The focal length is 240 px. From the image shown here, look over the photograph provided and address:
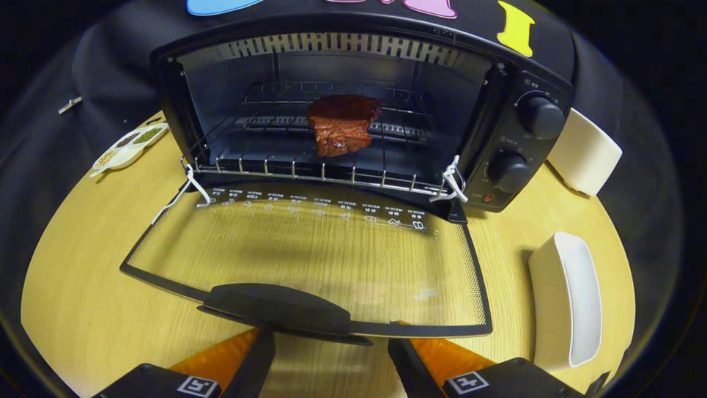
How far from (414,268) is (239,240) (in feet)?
0.481

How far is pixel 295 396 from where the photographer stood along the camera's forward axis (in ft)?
0.317

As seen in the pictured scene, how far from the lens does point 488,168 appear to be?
180mm

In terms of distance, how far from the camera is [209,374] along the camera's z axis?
0.060 m

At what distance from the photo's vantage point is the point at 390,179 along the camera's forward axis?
199 mm

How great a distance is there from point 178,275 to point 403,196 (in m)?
0.207

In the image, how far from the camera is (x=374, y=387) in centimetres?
10.7

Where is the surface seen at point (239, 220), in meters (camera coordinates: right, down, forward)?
(-0.101, 0.020, 0.197)

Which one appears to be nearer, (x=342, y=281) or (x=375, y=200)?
(x=342, y=281)

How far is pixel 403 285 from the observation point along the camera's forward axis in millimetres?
166

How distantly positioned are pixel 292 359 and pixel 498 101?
250 millimetres

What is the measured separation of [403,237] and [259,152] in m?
0.183

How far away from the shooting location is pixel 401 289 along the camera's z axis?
0.163 m

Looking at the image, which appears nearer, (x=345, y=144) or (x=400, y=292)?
(x=400, y=292)

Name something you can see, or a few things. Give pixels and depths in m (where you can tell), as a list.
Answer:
- long white dish (567,299)
- wire rack (292,167)
- black toaster oven (511,142): 0.157 m

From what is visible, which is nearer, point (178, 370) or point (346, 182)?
point (178, 370)

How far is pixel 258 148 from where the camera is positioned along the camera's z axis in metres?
0.254

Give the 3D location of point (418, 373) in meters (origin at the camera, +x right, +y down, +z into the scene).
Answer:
(0.033, 0.086, 0.076)
